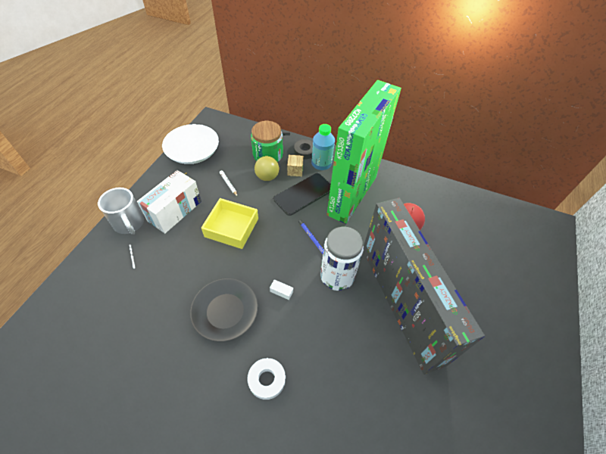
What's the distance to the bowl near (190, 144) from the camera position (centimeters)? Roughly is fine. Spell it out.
one hundred ten centimetres
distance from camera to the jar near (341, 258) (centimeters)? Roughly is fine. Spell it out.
seventy-two centimetres
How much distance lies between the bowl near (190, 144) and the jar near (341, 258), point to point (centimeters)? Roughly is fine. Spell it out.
sixty-four centimetres
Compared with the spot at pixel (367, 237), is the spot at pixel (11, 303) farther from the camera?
yes
